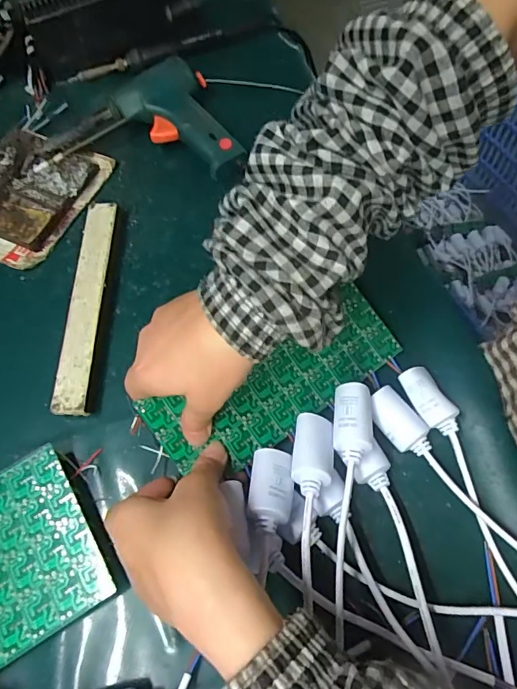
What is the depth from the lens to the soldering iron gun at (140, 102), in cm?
46.5
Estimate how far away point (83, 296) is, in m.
0.384
